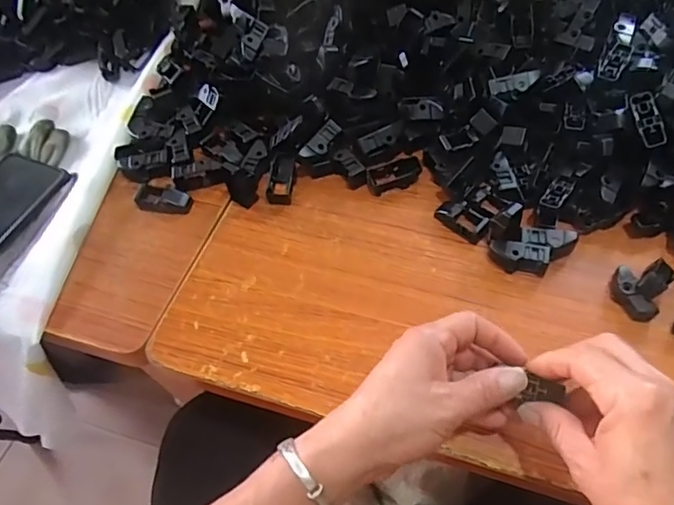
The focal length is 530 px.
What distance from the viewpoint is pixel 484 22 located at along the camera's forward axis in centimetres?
52.9

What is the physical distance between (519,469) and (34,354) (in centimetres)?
39.5

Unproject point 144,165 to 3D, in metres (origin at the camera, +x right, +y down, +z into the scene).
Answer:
(-0.188, -0.086, 0.539)

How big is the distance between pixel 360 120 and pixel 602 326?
0.951 ft

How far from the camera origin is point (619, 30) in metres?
0.473

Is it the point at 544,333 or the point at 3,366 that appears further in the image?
the point at 3,366

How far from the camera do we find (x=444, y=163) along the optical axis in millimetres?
493

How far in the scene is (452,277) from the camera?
1.467 feet

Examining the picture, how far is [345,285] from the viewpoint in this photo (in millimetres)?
455

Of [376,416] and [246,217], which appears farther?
[246,217]

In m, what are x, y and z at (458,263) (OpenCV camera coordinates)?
(0.107, 0.009, 0.454)

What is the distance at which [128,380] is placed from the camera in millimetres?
1055

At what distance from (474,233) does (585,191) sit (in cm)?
10.9

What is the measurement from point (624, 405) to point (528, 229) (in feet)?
0.662

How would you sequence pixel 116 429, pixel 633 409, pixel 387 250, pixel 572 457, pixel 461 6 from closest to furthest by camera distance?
pixel 633 409
pixel 572 457
pixel 387 250
pixel 461 6
pixel 116 429

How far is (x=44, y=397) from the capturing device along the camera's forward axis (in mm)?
478

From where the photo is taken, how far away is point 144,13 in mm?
660

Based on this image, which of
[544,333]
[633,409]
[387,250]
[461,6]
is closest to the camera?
[633,409]

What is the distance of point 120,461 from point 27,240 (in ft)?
2.336

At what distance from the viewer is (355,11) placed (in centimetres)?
53.1

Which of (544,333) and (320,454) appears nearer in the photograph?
(320,454)

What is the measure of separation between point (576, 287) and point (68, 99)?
0.576 meters

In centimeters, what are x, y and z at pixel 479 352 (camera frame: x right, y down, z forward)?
(10.1, 7.1, 36.5)
